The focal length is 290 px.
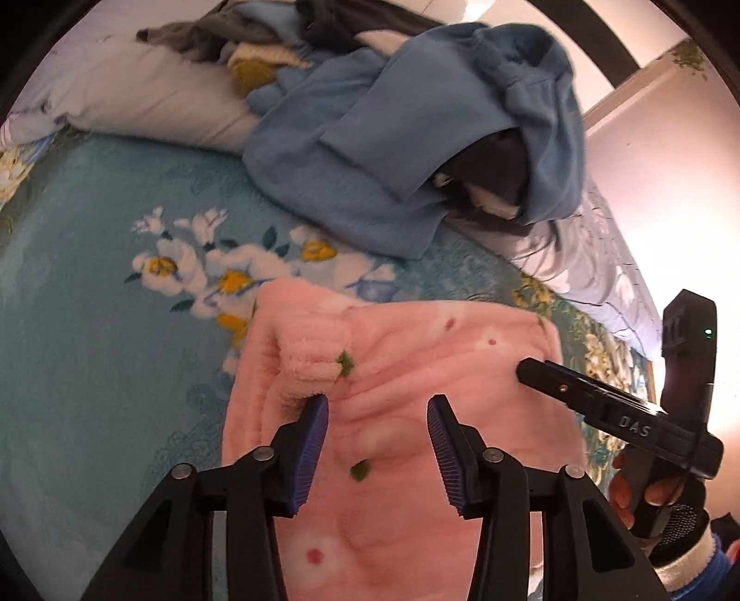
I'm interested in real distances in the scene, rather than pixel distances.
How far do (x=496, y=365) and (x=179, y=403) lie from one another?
0.755 ft

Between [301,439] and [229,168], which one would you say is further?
[229,168]

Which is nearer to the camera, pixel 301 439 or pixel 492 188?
pixel 301 439

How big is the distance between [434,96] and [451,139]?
46 mm

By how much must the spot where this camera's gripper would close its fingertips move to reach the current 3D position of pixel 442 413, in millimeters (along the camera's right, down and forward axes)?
(26, -1, -28)

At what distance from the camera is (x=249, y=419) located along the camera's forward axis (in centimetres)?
12.7

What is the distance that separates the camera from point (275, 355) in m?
0.141

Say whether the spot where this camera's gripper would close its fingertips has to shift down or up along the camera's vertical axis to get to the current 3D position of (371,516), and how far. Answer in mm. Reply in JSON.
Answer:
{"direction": "down", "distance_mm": 72}

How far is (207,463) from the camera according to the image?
0.156m

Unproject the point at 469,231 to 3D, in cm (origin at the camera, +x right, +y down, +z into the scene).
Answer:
(11.5, -11.3, 31.6)

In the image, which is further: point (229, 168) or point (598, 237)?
point (598, 237)

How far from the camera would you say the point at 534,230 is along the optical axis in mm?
344

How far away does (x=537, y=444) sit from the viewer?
0.181 meters

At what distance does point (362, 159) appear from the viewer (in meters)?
0.209

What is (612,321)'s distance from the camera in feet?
1.534

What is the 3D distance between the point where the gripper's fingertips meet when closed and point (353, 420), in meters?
0.029

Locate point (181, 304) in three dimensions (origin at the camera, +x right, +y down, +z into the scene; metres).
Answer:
(-0.146, -0.016, 0.180)

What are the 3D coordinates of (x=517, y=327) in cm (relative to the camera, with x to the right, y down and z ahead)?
(12.2, 0.2, 22.0)

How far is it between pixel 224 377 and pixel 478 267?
0.291 m

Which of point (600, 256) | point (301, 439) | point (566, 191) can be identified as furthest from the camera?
point (600, 256)

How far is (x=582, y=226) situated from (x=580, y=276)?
0.135 m

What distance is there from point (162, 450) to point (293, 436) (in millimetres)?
142

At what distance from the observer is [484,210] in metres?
0.262

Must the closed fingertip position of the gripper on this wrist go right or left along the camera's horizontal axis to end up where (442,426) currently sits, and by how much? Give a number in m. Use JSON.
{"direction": "right", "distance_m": 0.025}

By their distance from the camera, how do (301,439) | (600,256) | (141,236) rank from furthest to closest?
(600,256) → (141,236) → (301,439)

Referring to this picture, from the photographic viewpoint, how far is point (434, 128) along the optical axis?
7.40 inches

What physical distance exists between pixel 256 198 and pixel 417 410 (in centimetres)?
22.8
